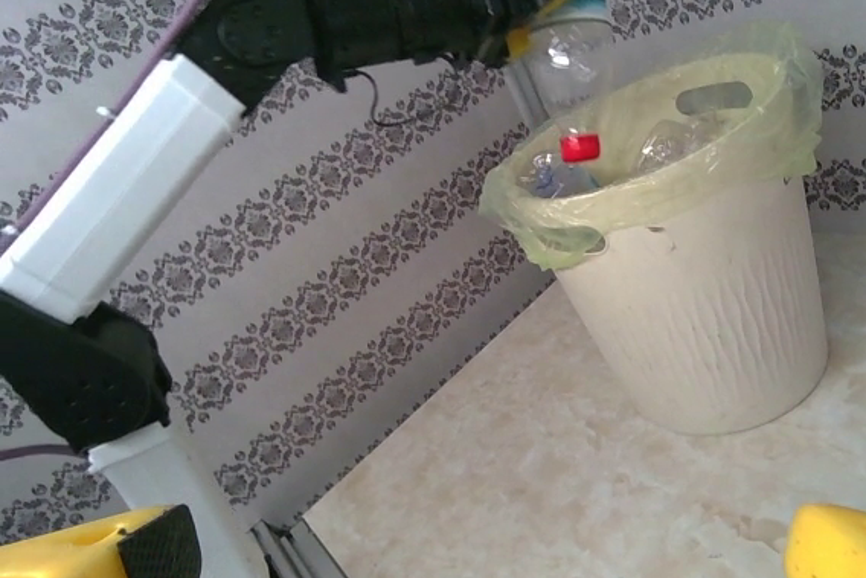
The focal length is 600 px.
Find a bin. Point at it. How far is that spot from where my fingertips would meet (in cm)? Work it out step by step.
Where the fingertips would meet: at (492, 535), depth ≈ 9.3 cm
Bin: at (682, 263), depth ≈ 47.8 cm
Forward = object depth - fingertip depth = 47.8 - 9.3 = 38.5 cm
Right of the fingertips ≈ 15.4 cm
Down from the fingertips ≈ -7.2 cm
Straight-line distance = √(forward² + right² + down²) = √(38.5² + 15.4² + (-7.2)²) = 42.1 cm
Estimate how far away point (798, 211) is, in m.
0.505
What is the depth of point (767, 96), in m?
0.443
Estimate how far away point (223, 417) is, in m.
0.798
